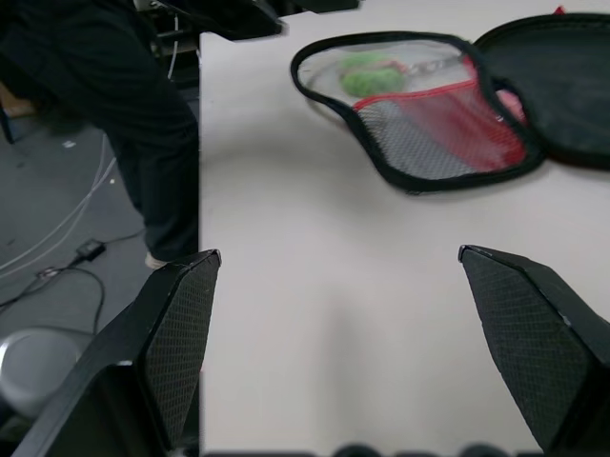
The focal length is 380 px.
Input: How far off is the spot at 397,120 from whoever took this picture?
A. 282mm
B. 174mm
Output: A.
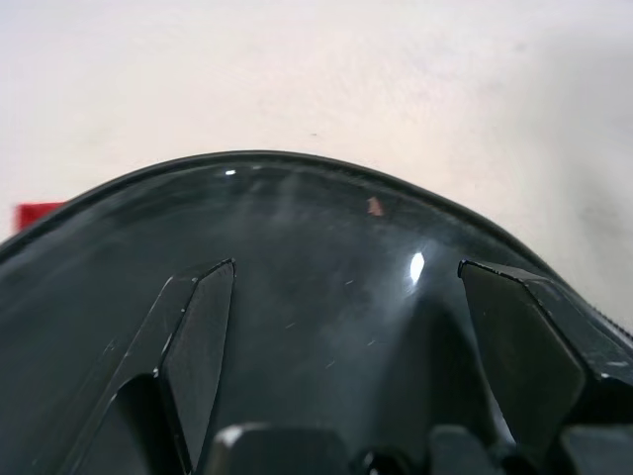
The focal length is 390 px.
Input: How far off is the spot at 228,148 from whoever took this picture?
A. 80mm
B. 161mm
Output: B.
